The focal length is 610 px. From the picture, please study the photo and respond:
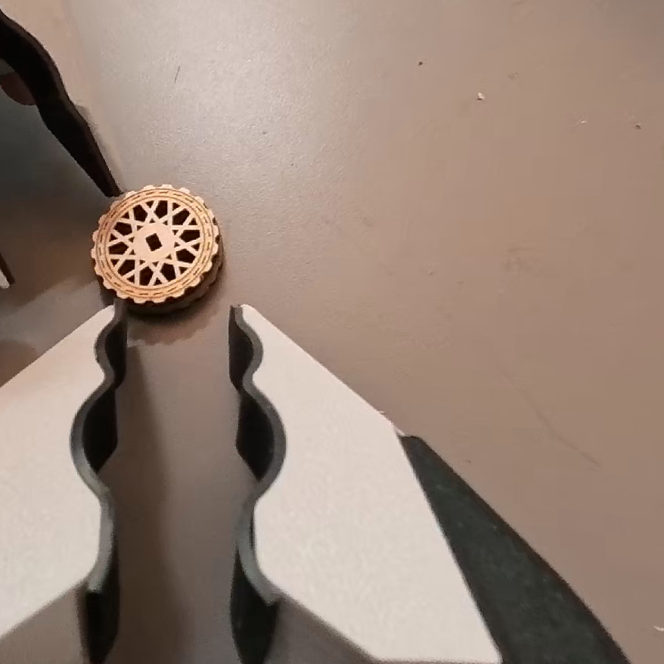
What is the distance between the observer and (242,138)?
0.17 m

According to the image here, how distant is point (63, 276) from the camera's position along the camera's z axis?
0.16 metres

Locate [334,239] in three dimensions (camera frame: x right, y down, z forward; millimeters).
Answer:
(-2, -24, 165)

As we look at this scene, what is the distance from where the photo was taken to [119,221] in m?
0.15

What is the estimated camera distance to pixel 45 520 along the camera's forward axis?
2.76 inches

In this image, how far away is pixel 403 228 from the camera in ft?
0.55

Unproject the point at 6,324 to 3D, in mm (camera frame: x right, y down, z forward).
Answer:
(-91, -2, 152)

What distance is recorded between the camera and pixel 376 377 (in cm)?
15.3

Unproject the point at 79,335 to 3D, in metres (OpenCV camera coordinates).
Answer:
(-0.049, 0.001, 0.109)

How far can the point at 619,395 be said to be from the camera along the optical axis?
155 mm

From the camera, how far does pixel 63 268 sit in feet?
0.52

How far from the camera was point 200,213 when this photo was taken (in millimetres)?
156
